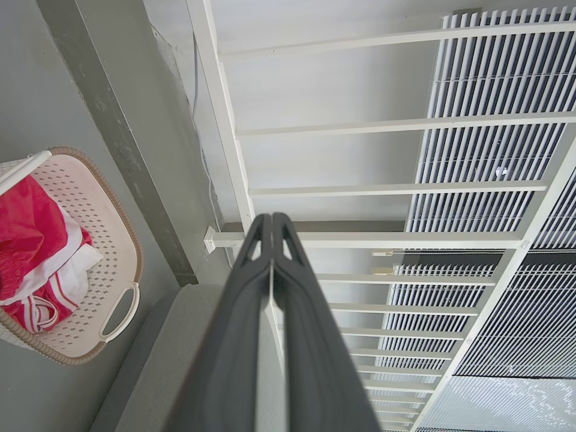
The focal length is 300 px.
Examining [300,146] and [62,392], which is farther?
[300,146]

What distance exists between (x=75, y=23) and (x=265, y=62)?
0.52m

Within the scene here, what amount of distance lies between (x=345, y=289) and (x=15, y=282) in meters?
1.12

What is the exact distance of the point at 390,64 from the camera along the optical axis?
855mm

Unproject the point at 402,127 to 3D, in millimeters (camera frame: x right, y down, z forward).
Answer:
(269, -209, 707)

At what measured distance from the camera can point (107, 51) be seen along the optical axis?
53.3cm

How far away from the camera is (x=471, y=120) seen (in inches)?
27.14

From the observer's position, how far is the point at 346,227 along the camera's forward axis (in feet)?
4.08

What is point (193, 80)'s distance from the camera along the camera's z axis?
866mm

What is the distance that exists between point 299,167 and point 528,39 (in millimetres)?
696

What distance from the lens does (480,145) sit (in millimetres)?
768

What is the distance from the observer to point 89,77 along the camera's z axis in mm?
533

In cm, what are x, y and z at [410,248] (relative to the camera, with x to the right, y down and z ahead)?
(42.9, 11.4, 108.0)

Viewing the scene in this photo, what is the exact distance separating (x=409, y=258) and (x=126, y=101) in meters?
1.02

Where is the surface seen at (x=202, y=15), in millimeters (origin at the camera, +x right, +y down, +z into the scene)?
(-175, -415, 574)

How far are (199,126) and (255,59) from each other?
28.3 centimetres

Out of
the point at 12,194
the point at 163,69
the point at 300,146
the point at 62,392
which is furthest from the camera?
the point at 300,146

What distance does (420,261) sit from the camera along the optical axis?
1106 mm

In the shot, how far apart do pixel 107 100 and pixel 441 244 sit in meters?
0.99

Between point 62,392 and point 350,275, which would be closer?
point 62,392

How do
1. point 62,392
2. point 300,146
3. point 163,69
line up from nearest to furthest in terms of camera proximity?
point 62,392 → point 163,69 → point 300,146

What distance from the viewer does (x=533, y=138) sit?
29.21 inches

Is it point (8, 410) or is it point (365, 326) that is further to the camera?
point (365, 326)
